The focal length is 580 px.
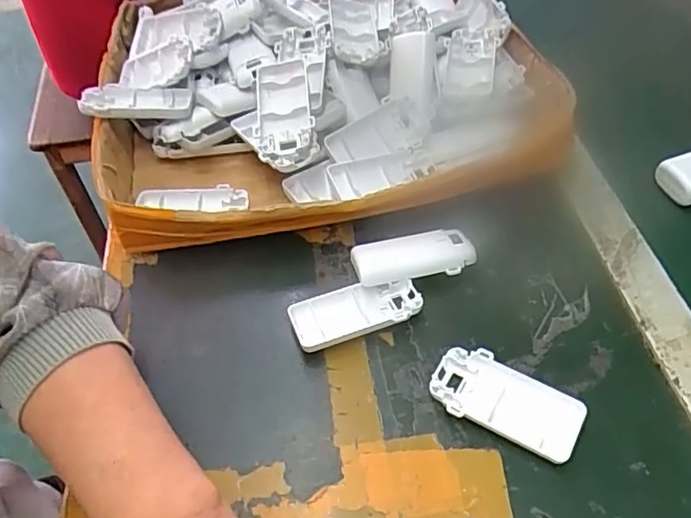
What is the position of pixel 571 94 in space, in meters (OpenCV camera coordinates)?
(0.189, -0.137, 0.490)

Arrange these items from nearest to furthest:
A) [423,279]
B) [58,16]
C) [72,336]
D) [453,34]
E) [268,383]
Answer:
[72,336] < [268,383] < [423,279] < [453,34] < [58,16]

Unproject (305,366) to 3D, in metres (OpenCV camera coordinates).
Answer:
(-0.028, 0.077, 0.412)

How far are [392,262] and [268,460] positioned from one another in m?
0.174

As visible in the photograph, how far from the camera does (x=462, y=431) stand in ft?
1.225

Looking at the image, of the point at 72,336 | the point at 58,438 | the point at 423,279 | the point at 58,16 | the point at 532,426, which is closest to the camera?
the point at 58,438

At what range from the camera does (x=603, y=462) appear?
1.172 ft

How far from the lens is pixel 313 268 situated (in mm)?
475

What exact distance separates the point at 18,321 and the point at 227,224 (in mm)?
180

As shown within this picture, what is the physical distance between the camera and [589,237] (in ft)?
1.540

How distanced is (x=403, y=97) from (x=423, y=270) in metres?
0.182

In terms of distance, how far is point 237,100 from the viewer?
0.540 meters

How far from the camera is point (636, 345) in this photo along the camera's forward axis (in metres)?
0.408

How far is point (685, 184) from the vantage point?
49.0 cm

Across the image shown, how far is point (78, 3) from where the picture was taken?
74.9 centimetres

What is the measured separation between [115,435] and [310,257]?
23.1 centimetres

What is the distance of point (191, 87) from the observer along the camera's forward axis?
564mm

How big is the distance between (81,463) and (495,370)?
0.257 meters

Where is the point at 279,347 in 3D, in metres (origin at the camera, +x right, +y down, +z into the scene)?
(-0.048, 0.065, 0.422)

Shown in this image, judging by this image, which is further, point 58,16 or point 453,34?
point 58,16

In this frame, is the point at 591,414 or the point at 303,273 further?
the point at 303,273

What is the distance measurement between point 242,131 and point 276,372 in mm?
233
